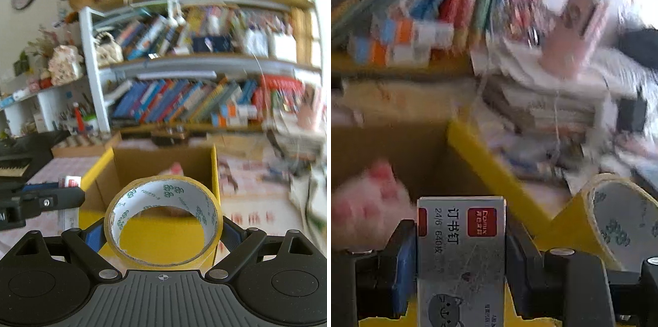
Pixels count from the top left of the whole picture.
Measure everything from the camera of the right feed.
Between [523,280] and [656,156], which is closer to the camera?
[523,280]

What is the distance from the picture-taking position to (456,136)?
43.4 centimetres

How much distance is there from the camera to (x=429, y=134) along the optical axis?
434mm

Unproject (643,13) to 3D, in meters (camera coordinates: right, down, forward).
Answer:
(0.520, -0.506, 1.440)

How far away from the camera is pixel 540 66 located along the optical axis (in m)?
0.808

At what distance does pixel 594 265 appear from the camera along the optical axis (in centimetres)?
9.6

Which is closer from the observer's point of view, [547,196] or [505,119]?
[547,196]

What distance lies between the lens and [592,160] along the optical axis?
700 mm

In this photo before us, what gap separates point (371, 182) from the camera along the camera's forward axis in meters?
0.384

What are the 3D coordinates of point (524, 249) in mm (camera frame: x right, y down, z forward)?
(8, 22, 117)

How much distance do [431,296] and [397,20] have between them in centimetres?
67.9

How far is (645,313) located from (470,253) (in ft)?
0.193

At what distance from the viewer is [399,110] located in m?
0.681

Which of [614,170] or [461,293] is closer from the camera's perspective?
[461,293]

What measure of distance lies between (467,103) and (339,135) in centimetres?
41.9

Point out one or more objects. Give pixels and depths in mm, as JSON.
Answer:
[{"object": "pink cup", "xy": [574, 37], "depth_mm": 760}, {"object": "tape roll", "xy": [631, 225], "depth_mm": 246}, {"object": "small white staple box", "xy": [462, 270], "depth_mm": 132}, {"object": "pink plush toy", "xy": [361, 209], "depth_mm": 362}]

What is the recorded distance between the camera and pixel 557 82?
76.5 cm

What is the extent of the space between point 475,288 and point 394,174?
0.316 meters
